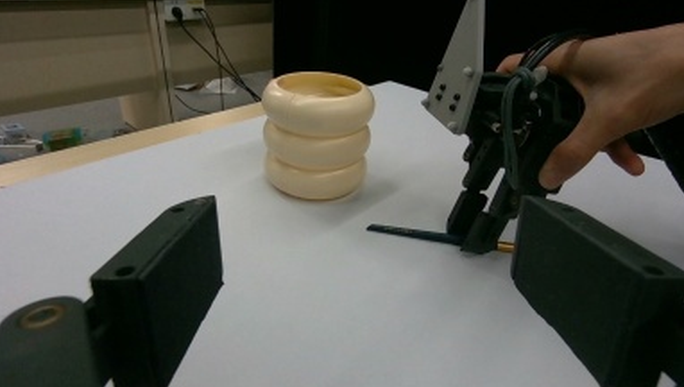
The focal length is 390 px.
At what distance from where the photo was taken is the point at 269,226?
33.1 centimetres

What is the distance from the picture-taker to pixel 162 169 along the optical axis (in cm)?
39.8

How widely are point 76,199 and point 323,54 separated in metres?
1.247

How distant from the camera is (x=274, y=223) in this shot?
0.335 metres

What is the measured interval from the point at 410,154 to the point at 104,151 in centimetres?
37.1

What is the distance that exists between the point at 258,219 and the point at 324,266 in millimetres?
80

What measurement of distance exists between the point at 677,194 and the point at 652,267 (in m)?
0.487

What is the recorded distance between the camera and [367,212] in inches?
14.20

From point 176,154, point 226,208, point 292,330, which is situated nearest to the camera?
point 292,330

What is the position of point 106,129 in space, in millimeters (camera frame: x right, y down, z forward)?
(-1233, -333, 2003)

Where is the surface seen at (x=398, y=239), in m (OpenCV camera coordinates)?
(0.048, 0.039, 0.331)

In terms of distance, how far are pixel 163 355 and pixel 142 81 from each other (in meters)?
1.744

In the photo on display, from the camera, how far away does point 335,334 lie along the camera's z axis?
24.3cm

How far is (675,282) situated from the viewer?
0.064m

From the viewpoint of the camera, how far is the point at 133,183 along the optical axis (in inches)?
14.56

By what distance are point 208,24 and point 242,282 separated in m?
1.586

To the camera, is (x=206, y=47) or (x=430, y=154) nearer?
(x=430, y=154)

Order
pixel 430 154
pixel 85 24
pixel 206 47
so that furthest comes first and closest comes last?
pixel 206 47 > pixel 85 24 > pixel 430 154

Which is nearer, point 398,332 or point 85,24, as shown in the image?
point 398,332

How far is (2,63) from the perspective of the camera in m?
1.255

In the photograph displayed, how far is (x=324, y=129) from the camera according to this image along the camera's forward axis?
32.4 cm

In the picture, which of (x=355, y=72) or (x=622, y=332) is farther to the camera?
(x=355, y=72)

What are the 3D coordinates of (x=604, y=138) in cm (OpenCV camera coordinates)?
(15.6, -3.3, 23.2)
